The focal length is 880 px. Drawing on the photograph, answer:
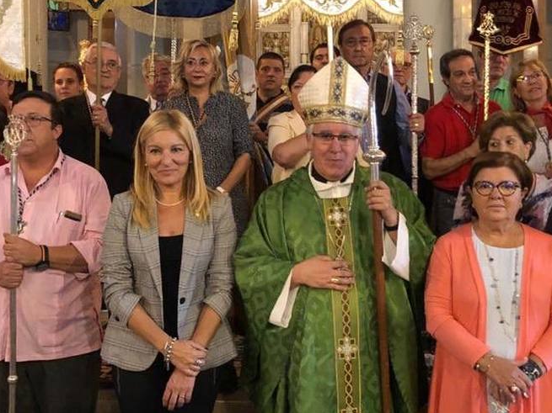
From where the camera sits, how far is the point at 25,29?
4855mm

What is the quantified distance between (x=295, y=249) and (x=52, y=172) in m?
1.13

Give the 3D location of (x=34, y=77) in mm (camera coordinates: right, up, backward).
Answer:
(-1716, 919, -6292)

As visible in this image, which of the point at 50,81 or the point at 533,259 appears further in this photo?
the point at 50,81

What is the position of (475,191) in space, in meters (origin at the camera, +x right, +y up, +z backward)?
(0.76, 0.06, -3.35)

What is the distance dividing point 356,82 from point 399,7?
4.48 ft

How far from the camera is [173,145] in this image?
135 inches

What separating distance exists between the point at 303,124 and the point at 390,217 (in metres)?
1.28

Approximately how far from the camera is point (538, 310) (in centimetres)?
331

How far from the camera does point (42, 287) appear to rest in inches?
148

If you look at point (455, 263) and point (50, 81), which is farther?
point (50, 81)

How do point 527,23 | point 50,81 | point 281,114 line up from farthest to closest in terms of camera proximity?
point 50,81 > point 527,23 > point 281,114

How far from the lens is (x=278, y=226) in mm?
3659

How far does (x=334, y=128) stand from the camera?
3.54 meters

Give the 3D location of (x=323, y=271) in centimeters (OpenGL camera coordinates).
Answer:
(19, -25, -350)

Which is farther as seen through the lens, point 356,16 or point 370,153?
point 356,16

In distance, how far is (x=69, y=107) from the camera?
5.13 m

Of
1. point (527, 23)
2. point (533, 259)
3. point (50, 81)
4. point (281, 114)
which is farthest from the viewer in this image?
point (50, 81)

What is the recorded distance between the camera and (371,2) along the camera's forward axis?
4.70 metres

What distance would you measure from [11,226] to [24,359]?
1.83ft

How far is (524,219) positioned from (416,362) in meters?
0.84

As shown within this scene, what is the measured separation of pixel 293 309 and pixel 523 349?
91 centimetres

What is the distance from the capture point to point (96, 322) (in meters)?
3.90
